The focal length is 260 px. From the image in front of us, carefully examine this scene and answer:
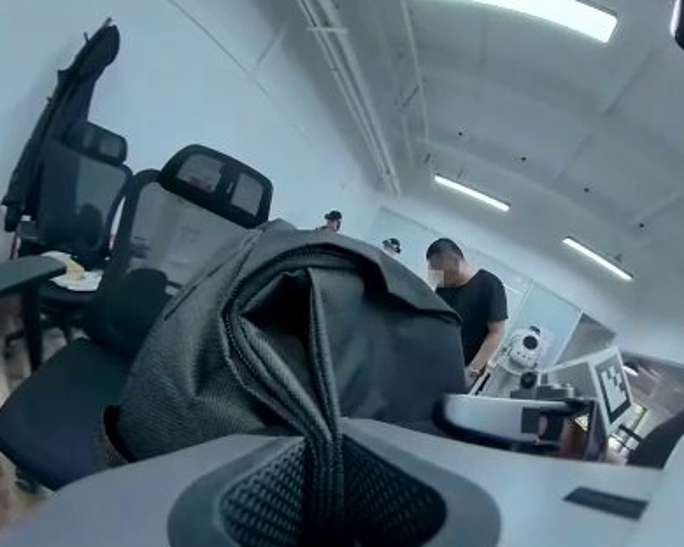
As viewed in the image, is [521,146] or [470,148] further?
[470,148]

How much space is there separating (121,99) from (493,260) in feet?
17.285

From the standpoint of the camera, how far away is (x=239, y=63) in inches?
72.67

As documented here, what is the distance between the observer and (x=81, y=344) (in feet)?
1.866

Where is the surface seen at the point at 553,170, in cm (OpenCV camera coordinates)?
(317.5, -157.3, 335.8)

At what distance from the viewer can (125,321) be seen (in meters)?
0.642

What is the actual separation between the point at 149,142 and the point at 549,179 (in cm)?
507.0

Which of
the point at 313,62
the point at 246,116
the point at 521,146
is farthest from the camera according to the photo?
the point at 521,146

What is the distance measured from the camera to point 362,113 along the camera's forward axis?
2.982 meters

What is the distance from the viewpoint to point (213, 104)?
185.0 cm

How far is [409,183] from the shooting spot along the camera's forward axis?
5.067 meters

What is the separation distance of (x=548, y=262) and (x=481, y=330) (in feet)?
13.329

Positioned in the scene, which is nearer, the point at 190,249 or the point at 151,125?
the point at 190,249

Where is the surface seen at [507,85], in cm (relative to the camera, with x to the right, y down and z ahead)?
(195.5, -221.5, 253.2)

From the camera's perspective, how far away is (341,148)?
12.148ft

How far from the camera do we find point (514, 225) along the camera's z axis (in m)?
4.405

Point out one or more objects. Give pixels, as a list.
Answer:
- chair [62, 405]
- pinched bag [334, 335]

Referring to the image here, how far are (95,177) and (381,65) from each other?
10.921ft
